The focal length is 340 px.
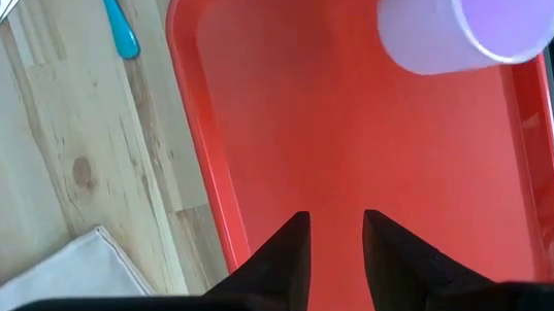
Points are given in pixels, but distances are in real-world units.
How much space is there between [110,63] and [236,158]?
5.83 inches

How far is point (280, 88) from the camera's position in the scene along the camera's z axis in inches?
13.11

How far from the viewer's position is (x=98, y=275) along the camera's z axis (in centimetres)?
33.7

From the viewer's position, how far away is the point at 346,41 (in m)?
0.332

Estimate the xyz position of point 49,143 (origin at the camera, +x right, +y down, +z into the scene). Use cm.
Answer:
(-21.5, -1.1, 33.3)

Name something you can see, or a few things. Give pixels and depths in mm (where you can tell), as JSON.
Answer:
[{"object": "mug", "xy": [473, 22]}, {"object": "bare tray floor", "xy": [411, 166], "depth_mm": 338}]

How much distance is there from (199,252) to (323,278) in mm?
130

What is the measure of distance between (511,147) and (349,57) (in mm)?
202

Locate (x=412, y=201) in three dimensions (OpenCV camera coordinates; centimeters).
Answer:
(14.4, 4.9, 34.0)

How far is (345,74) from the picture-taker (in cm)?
33.3

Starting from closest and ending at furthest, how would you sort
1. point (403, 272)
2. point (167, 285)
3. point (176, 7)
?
1. point (403, 272)
2. point (176, 7)
3. point (167, 285)

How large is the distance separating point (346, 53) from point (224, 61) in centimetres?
12.0

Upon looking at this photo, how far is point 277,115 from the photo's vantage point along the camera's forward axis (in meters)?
0.334

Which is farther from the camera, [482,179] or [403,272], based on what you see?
[482,179]

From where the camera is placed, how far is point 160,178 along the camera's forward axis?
0.336 metres

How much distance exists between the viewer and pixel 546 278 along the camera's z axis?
1.123 feet

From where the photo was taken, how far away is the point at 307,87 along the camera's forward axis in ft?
1.094

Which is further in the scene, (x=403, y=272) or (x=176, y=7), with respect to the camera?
(x=176, y=7)
